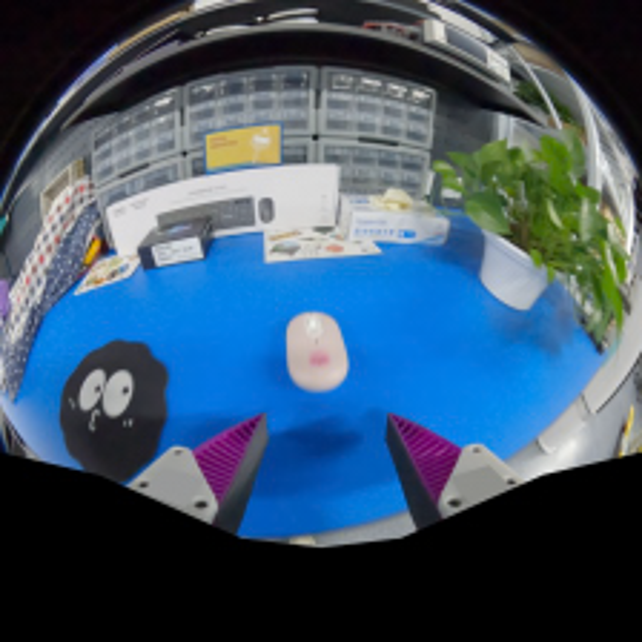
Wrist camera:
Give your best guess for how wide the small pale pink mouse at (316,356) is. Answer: around 0.055 m
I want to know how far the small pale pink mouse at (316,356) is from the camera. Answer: around 0.227 m
